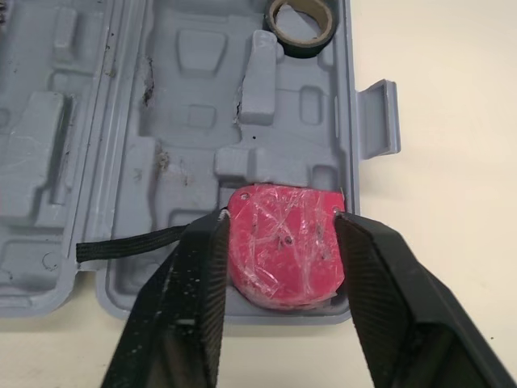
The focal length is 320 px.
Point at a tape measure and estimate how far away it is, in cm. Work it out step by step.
Position in the image: (283, 254)
Edges: (285, 186), (285, 309)
Size in pixels = 309 − 186 = 123 px
True size ≈ 5.7 cm
Depth = focal length × true size / size in pixels = 320 × 5.7 / 123 = 14.8 cm
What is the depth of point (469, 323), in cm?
6.1
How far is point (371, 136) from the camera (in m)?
0.163
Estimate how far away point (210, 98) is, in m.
0.175
